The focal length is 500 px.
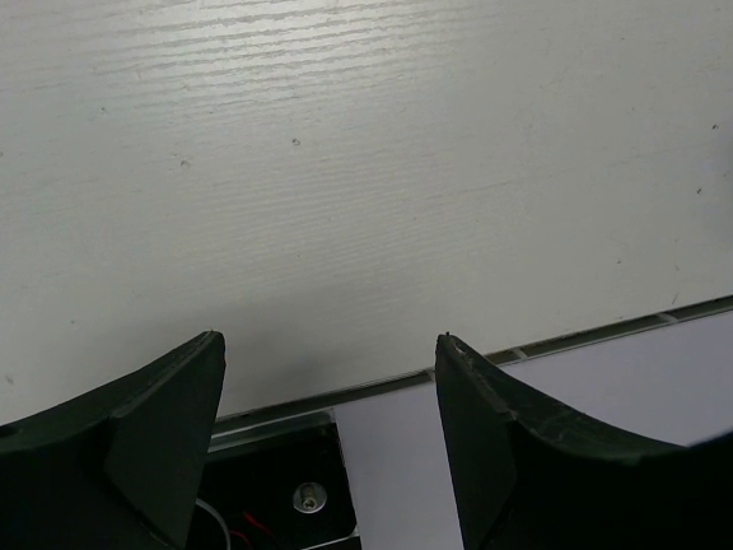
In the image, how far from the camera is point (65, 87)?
0.719 ft

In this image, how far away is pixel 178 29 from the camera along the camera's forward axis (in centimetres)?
22.3

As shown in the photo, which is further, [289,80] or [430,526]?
[430,526]

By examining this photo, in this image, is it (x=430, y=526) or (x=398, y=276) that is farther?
(x=430, y=526)

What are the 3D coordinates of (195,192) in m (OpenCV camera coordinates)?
(-0.083, -0.040, 0.239)

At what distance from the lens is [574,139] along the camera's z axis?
0.882 ft

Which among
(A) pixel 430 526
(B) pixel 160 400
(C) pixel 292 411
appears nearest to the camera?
(B) pixel 160 400

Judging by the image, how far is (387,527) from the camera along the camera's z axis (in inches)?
11.71

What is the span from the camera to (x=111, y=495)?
0.253 feet

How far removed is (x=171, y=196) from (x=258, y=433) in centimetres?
13.3

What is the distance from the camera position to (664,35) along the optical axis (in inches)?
10.48

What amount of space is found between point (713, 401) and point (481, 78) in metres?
0.251

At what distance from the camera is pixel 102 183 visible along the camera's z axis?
0.230 metres

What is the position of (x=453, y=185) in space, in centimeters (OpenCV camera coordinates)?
(4.5, -4.6, 26.2)

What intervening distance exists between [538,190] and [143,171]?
0.660 ft

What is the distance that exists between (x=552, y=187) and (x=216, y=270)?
0.597ft

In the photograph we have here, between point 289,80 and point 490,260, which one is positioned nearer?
point 289,80

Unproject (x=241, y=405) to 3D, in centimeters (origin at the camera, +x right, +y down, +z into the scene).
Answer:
(-6.8, 7.0, 26.5)

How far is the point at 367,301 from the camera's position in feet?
0.873

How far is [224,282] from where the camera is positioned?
0.820ft

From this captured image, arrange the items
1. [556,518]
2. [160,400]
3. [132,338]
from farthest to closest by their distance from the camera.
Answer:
[132,338] > [160,400] > [556,518]

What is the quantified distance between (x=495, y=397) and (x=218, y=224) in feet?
0.606

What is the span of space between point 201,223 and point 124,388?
158mm
